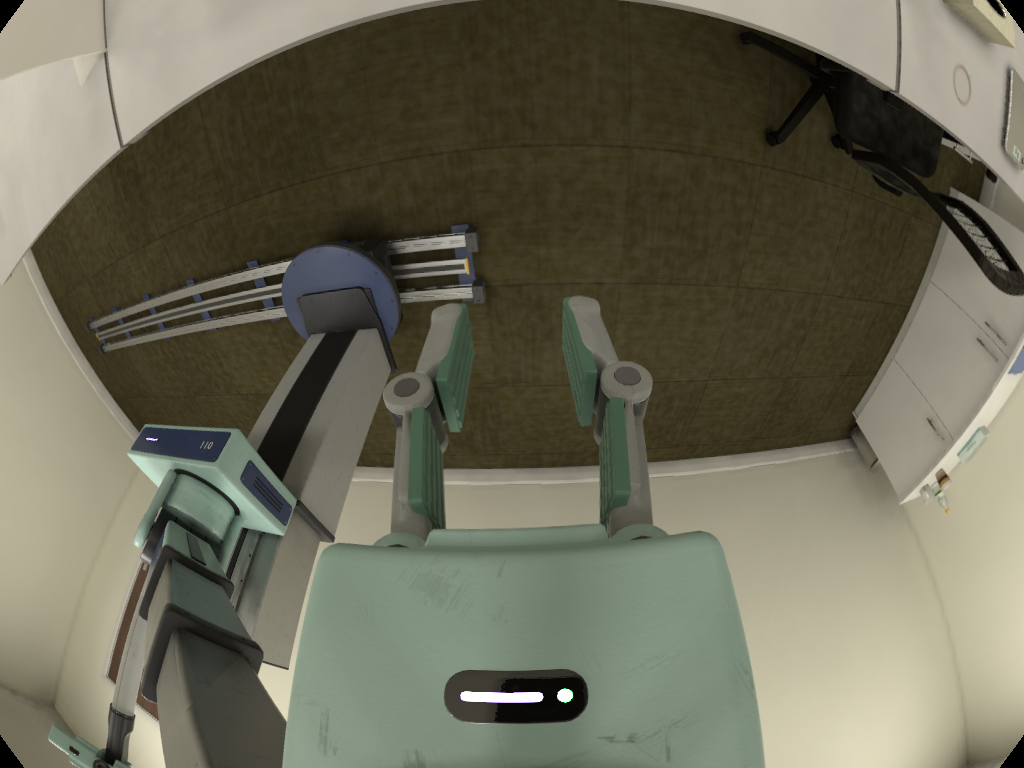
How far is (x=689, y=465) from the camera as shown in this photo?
2000 millimetres

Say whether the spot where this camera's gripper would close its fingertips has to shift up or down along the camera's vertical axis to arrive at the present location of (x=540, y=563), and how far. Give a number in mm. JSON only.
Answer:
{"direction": "down", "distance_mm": 41}

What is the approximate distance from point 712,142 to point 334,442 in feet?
4.724

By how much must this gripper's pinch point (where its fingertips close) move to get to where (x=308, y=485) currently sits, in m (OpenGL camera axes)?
(-0.452, -0.238, -0.588)

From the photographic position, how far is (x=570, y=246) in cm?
121.7

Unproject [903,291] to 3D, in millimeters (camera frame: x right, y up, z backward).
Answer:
(2062, 487, -1146)

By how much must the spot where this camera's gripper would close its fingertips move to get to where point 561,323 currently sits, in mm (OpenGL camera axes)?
(191, 222, -1298)

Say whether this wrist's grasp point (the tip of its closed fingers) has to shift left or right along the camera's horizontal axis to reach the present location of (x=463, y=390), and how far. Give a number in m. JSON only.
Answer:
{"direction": "left", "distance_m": 0.018}

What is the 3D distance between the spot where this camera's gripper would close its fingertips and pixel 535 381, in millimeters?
1509

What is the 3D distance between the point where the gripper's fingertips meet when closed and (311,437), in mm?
850

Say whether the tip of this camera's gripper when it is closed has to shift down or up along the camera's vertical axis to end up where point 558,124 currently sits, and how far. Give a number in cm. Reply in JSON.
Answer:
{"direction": "up", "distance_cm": 76.9}

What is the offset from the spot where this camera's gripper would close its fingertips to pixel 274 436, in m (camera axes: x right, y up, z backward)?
(-0.612, -0.148, -0.686)

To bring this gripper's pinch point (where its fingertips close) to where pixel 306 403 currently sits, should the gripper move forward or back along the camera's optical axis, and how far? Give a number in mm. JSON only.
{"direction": "forward", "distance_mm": 771}

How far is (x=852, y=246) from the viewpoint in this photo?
3.493 feet

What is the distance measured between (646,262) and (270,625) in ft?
4.952

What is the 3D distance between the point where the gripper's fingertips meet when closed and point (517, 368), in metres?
1.459

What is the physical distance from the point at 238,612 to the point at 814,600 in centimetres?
234.4

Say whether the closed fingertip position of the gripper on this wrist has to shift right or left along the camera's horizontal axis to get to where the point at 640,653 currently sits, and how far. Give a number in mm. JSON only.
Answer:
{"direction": "right", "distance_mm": 16}

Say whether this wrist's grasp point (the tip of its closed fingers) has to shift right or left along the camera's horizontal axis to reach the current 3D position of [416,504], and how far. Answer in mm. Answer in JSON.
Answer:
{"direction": "left", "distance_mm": 23}

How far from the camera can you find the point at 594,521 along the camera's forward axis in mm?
1822
